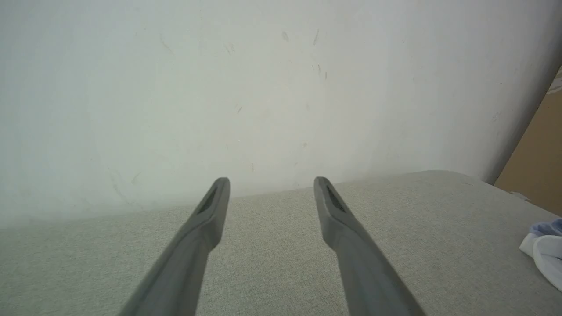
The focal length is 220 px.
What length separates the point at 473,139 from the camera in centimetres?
75.5

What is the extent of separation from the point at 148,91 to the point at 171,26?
0.11 meters

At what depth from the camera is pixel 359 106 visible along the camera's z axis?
520mm

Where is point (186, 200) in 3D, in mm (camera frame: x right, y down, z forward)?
(-199, 99, 469)

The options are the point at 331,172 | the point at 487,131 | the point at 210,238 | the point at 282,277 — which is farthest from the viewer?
the point at 487,131

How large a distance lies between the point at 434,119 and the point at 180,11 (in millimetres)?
692

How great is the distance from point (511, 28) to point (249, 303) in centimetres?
96.2

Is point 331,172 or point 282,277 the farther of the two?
point 331,172

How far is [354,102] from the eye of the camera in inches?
20.11

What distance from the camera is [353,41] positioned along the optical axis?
0.45 m

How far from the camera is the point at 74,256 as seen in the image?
0.23 m

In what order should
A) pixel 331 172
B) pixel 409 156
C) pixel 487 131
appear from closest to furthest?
pixel 331 172 → pixel 409 156 → pixel 487 131

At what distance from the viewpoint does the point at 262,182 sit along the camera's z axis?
0.52 m

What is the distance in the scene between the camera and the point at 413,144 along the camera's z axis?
64.8 cm

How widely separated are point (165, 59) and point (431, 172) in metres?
0.63

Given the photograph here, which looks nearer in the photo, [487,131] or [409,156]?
[409,156]

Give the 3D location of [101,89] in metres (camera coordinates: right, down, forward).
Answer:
(-0.282, -0.104, 0.337)

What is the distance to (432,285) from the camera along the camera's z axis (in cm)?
21.5

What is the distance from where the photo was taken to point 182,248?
0.07 m

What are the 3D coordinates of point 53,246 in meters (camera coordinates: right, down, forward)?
(-0.268, 0.109, 0.246)

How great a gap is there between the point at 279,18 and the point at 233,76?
131mm

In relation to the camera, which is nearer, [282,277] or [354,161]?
[282,277]

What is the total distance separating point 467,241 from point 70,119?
61.7 cm
